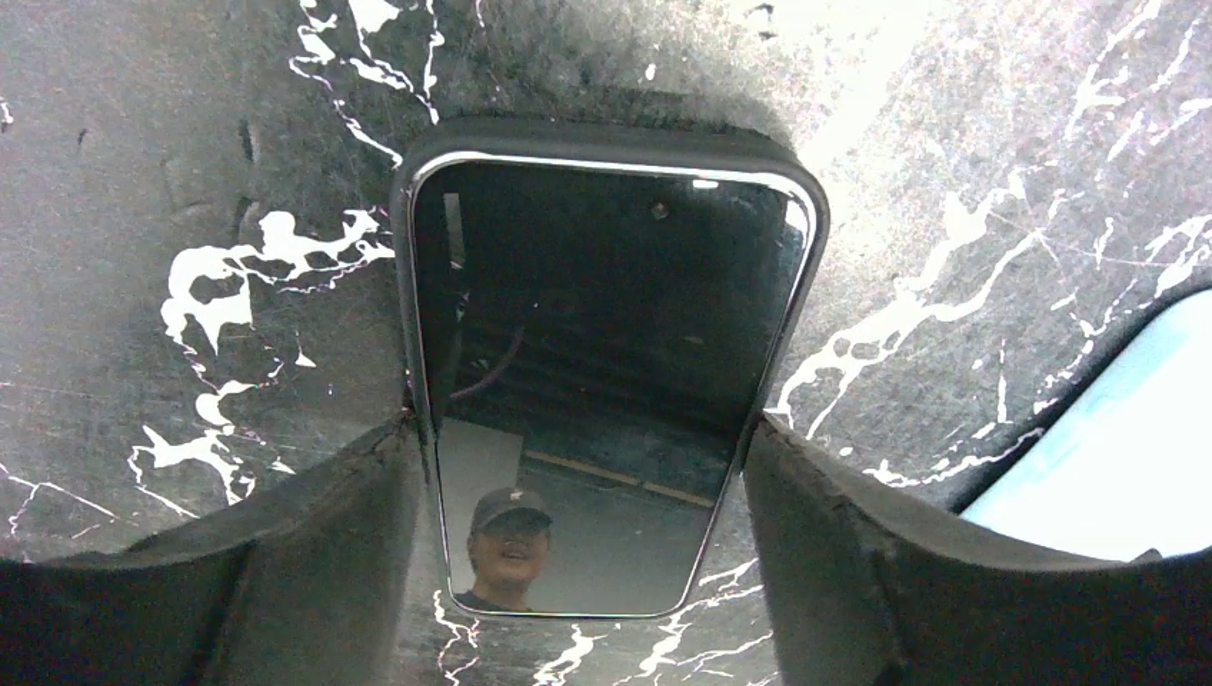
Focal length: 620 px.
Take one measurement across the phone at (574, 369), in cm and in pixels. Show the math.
True span: about 7.6 cm
Edge pixels: (406, 360), (770, 381)
Span in the image = sqrt((770 - 406)^2 + (381 - 360)^2) = 365 px
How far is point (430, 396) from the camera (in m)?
0.130
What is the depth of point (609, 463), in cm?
14.4
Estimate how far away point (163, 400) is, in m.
0.139
